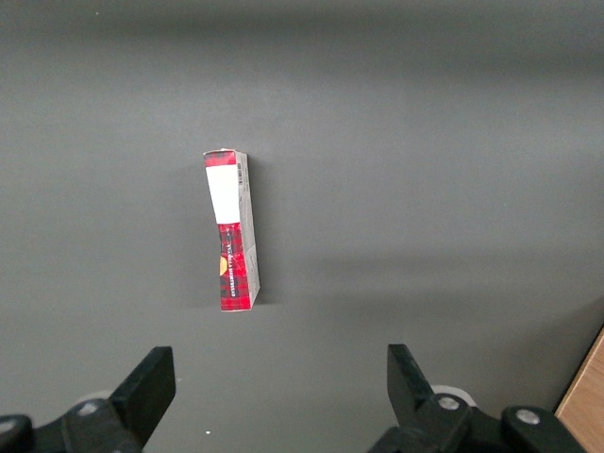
Of the two, the point at (441, 356) and the point at (124, 388), which is closest to the camera?
point at (124, 388)

Please report the distance between the lens and the point at (310, 104). In centimeters, please. Roughly is fine. Number only.
50

So how far away from us is the point at (557, 318) in this picture? In centimeters, please. Roughly is fine. Number only.
56

depth of the point at (152, 323)
In centimeters, please. Roughly is fine. Number only.
56

